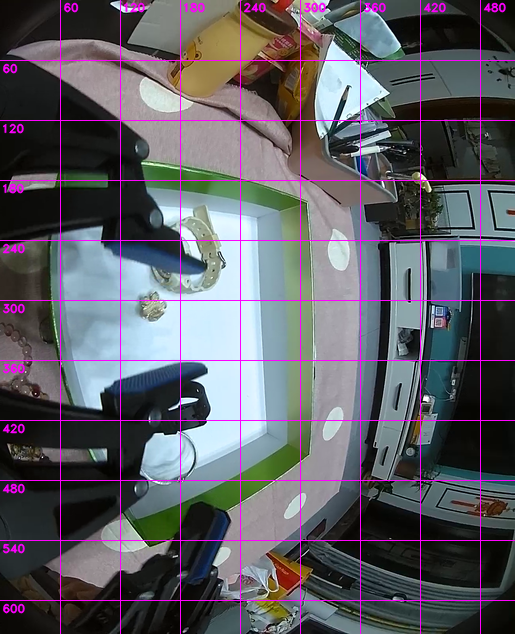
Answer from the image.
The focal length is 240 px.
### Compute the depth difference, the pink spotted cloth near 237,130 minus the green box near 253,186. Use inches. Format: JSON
{"value_in": 2.4}

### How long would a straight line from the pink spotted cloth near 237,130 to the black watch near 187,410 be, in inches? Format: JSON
{"value_in": 11.6}

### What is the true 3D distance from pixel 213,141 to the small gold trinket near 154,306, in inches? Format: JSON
{"value_in": 7.3}

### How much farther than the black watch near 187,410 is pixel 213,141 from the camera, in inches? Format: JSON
{"value_in": 2.1}

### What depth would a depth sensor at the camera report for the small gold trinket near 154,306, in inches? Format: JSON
{"value_in": 7.2}

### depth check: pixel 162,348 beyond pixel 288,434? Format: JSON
{"value": false}

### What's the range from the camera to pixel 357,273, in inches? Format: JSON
{"value_in": 16.5}

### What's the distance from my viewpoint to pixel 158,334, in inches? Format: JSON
{"value_in": 7.7}

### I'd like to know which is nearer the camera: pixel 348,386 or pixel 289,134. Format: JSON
{"value": "pixel 289,134"}

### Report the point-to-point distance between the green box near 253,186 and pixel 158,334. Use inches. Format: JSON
{"value_in": 5.7}

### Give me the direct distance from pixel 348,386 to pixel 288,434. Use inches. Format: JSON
{"value_in": 8.7}

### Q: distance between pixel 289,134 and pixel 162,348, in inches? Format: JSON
{"value_in": 12.0}

